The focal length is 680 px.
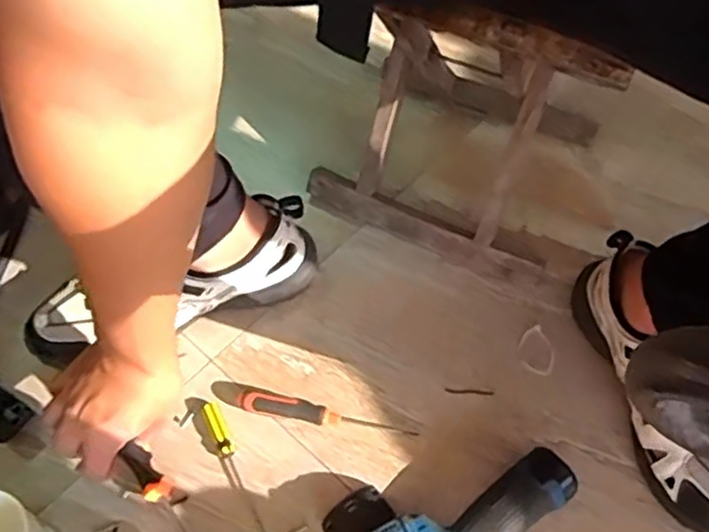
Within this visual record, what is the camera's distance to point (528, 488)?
1.769 feet

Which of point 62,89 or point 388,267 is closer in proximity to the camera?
point 62,89

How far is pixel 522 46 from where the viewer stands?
0.492m

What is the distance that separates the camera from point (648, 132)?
2.673 feet

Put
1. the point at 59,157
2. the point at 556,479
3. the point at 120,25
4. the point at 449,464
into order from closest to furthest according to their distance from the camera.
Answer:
the point at 120,25 < the point at 59,157 < the point at 556,479 < the point at 449,464

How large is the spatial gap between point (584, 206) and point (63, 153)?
1.896 ft

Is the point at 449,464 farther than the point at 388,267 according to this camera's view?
No

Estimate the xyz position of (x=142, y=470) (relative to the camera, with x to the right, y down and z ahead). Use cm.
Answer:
(-18.4, 18.1, 59.7)

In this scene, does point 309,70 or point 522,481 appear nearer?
point 522,481

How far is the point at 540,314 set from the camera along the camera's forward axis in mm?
678

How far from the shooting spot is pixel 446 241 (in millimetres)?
726

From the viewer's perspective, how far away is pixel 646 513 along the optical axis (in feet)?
1.869

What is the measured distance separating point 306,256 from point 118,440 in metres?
0.256

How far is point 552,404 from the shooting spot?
0.628 m

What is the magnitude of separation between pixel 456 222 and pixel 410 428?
0.780 ft

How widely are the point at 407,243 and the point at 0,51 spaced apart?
48.1 centimetres

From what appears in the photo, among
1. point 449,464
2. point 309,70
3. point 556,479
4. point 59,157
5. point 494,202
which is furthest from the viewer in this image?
point 309,70

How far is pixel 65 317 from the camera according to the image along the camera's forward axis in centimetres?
65.1

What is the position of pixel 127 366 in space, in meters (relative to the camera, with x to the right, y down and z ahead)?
(-0.161, 0.074, 0.498)

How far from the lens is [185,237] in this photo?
0.433 m

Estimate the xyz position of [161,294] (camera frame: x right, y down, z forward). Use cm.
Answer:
(-11.8, 2.0, 43.5)

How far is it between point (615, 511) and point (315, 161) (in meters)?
0.488

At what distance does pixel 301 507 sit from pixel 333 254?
0.270 metres
